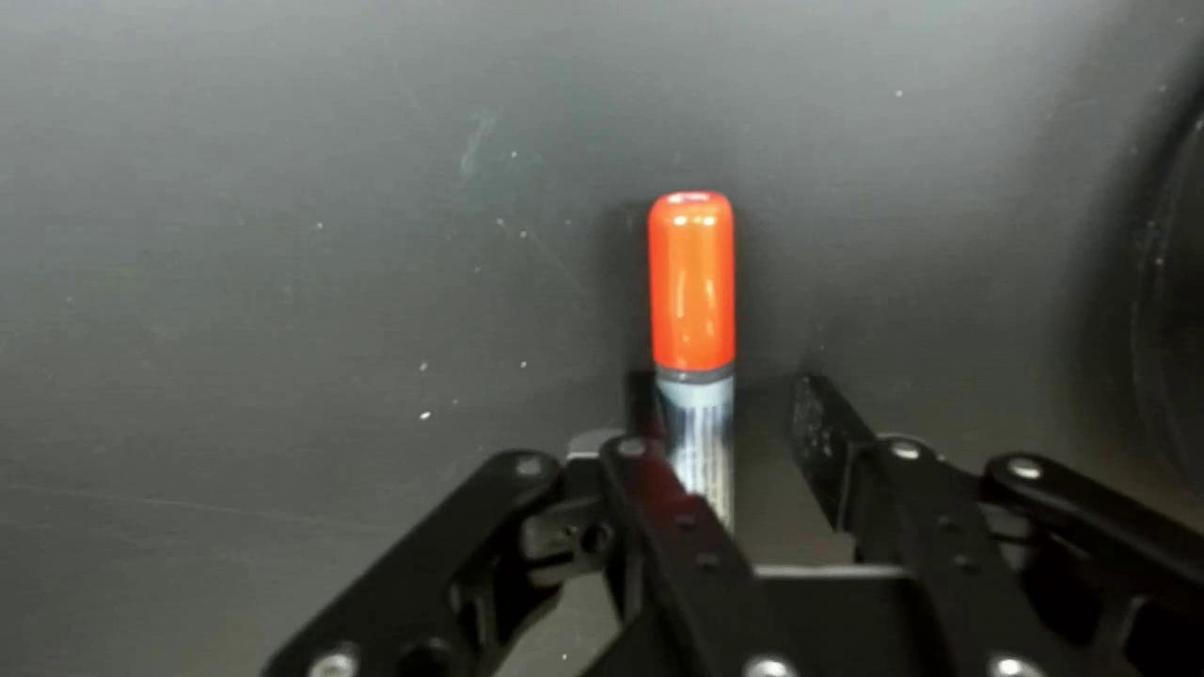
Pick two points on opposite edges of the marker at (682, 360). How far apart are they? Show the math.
Physical span ≈ 1.7 cm
Edge pixels: (655, 361), (734, 359)
Span in the image = sqrt((734 - 655)^2 + (361 - 359)^2) = 79 px
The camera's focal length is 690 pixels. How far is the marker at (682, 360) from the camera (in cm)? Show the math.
Depth = focal length * physical span / span in the image = 690 * 1.7 / 79 = 14.8 cm
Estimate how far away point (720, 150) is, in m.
0.15
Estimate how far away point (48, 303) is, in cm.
16.0
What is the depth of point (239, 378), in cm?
16.7
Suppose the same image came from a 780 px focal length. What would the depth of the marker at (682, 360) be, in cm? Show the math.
Depth = focal length * physical span / span in the image = 780 * 1.7 / 79 = 16.8 cm
